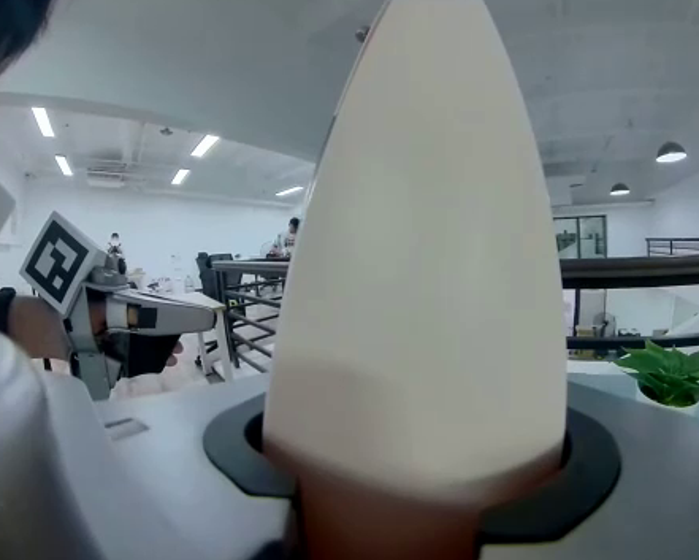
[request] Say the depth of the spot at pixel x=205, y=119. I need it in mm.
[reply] 1837 millimeters
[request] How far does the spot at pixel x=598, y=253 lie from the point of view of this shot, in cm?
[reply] 371.4 centimeters
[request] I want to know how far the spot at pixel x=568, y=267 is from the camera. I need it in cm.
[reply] 45.4 centimeters
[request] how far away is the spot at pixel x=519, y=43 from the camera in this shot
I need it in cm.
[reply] 145.1 centimeters
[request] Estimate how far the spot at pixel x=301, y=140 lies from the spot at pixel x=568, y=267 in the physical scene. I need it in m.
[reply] 2.745 meters
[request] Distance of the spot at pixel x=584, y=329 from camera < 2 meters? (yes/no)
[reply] no
